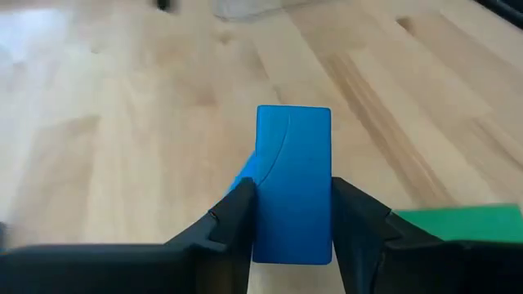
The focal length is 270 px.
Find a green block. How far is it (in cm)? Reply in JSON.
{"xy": [491, 223], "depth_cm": 12.4}
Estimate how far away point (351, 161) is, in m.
0.169
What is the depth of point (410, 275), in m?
0.051
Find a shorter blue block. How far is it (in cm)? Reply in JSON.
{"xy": [292, 241], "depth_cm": 9.6}
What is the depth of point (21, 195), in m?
0.171
